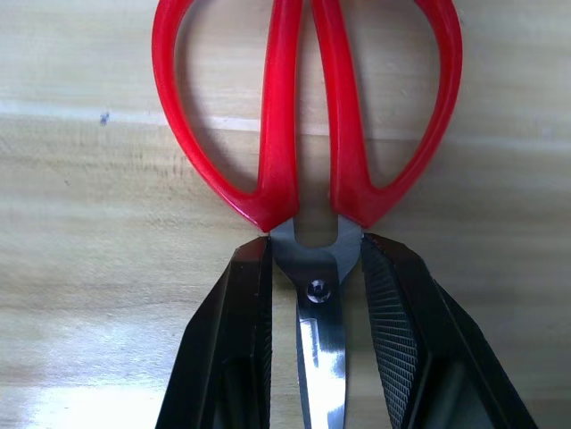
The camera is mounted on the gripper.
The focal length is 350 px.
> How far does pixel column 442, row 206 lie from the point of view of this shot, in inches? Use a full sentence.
Looking through the camera, pixel column 442, row 206 is about 4.2 in away.
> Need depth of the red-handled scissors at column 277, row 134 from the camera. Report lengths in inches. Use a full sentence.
From where the picture was taken, the red-handled scissors at column 277, row 134 is about 3.9 in away.
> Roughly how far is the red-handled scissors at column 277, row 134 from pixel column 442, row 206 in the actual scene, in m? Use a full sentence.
As the crow flies, the red-handled scissors at column 277, row 134 to pixel column 442, row 206 is 0.055 m.
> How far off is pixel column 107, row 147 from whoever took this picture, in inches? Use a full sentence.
From the lens, pixel column 107, row 147 is about 4.2 in away.
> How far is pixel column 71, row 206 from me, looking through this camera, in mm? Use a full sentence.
The camera is separated from pixel column 71, row 206 by 105 mm.
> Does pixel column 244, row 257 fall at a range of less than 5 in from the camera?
Yes.
